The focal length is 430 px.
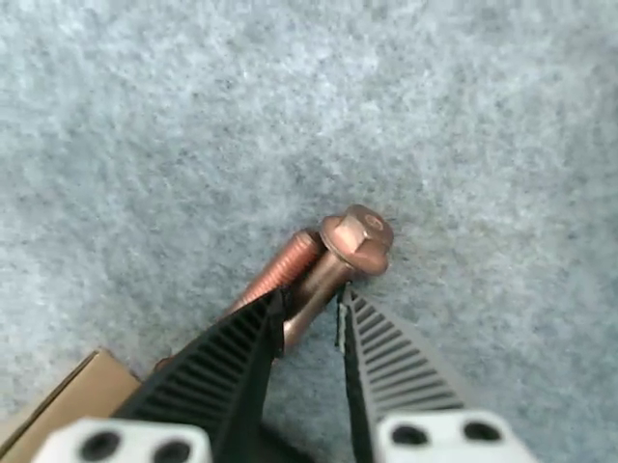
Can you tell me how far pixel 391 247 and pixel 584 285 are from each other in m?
0.053

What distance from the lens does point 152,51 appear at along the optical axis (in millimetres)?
110

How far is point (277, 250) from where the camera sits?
0.126m

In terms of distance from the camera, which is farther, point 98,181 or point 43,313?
point 43,313

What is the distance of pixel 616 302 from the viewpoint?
119mm

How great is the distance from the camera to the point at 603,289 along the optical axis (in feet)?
0.389

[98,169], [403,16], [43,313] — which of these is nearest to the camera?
[403,16]

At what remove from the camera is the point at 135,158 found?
12.1 centimetres

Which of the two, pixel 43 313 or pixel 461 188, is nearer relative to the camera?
pixel 461 188

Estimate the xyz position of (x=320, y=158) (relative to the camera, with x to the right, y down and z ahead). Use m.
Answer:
(0.003, -0.019, 0.115)

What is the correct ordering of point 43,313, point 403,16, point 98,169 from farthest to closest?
point 43,313
point 98,169
point 403,16

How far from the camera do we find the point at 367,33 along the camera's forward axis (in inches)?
4.04

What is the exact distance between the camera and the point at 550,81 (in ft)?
0.333

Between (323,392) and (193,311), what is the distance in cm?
5.0

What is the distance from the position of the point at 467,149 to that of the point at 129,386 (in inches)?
5.09

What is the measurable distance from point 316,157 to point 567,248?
70 mm

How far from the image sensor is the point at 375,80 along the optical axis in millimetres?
106

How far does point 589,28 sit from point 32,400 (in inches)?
8.18

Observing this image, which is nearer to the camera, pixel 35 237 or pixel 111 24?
pixel 111 24

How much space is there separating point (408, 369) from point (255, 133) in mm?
69

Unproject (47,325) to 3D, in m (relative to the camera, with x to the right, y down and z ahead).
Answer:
(-0.088, 0.032, 0.147)

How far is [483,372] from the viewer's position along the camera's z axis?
0.133 metres

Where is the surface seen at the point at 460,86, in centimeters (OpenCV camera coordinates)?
(3.6, -3.4, 10.4)
